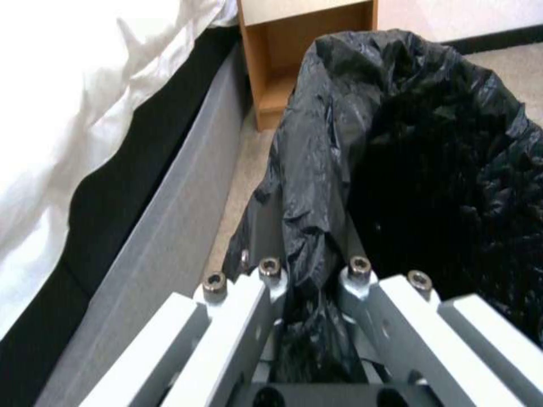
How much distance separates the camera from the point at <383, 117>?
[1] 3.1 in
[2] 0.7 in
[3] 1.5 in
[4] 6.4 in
4
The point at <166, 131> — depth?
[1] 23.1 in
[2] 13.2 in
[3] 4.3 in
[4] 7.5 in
1
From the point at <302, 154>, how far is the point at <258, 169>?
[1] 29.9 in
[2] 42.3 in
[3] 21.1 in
1
